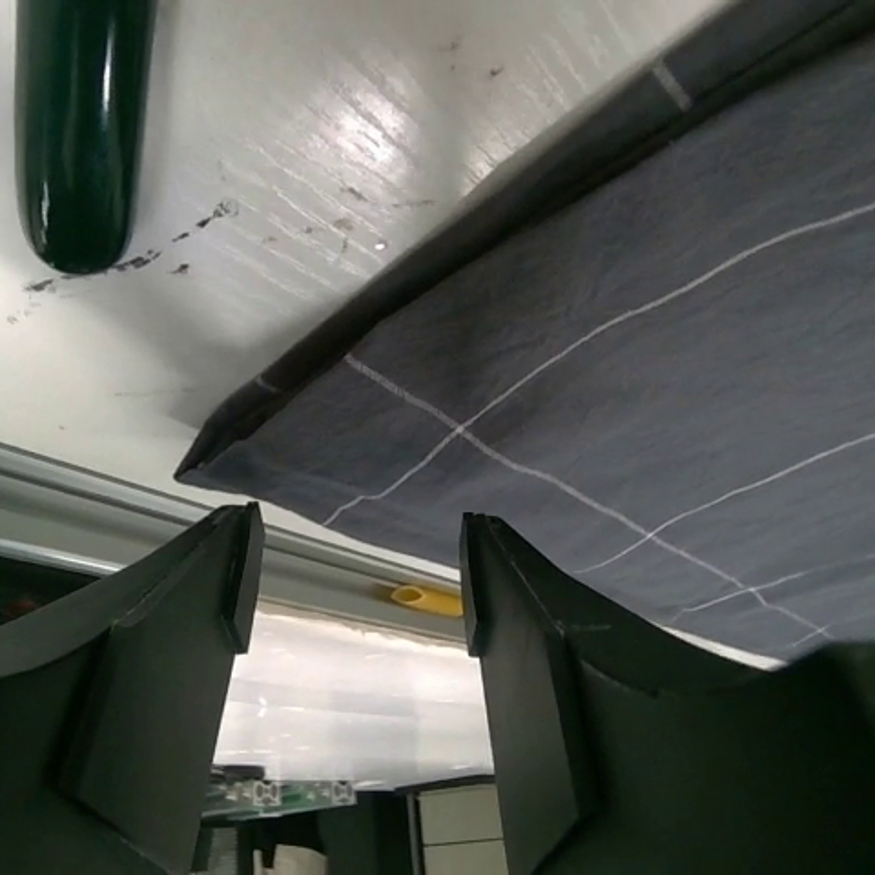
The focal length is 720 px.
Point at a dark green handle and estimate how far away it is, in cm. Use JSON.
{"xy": [82, 50], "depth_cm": 7.8}
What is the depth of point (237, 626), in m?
0.141
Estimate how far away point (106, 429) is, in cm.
15.9
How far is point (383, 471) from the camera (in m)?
0.162
